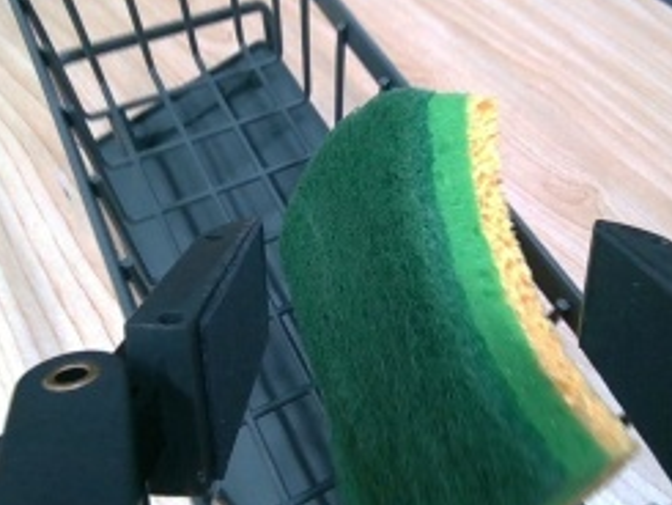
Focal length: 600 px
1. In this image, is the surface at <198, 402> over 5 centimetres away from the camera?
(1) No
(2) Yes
2
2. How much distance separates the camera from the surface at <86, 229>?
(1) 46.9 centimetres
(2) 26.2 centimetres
2
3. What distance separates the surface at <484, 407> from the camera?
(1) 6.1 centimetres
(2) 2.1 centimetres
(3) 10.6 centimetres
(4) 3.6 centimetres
3
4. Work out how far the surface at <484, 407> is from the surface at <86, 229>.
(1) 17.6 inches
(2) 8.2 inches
2
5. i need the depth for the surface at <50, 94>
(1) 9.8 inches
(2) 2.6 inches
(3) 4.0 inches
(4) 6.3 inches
4
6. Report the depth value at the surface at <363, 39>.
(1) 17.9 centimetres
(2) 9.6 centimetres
1
